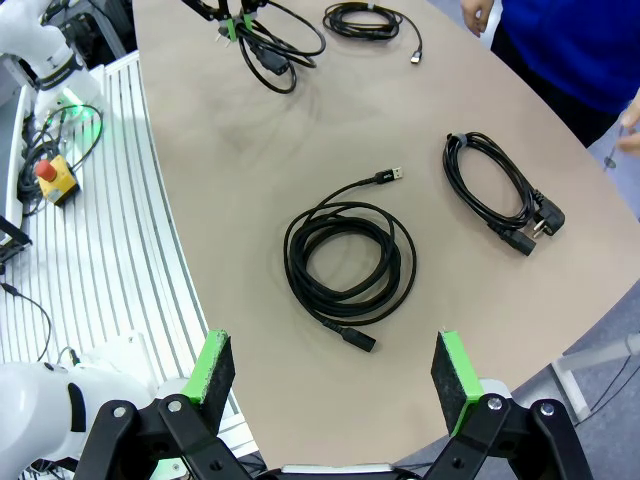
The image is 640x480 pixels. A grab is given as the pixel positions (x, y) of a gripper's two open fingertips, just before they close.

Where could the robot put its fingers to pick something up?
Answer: [[365, 272], [406, 308]]

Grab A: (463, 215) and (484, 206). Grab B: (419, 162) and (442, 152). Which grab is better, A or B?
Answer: A

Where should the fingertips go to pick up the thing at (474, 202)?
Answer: [[504, 209], [536, 265]]

